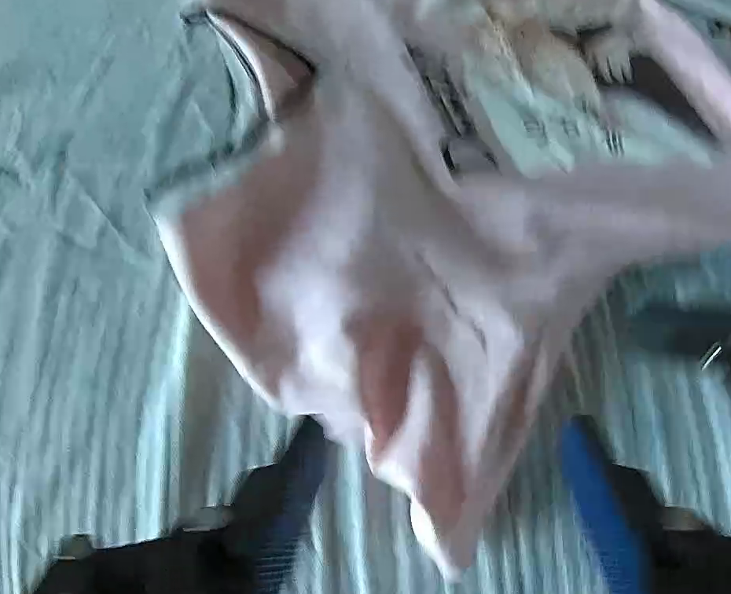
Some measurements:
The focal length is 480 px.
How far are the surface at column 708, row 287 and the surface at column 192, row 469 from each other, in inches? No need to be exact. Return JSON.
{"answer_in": 12}

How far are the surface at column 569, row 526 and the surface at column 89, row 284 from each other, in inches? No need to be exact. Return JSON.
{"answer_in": 10}

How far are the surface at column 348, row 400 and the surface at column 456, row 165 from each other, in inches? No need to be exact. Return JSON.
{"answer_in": 6}

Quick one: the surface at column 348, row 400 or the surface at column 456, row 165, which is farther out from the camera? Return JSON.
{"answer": "surface at column 456, row 165"}

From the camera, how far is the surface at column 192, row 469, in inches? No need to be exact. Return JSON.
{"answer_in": 7}

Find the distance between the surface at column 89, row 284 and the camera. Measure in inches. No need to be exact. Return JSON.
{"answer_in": 9}

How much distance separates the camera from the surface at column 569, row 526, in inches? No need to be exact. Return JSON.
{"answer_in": 7}

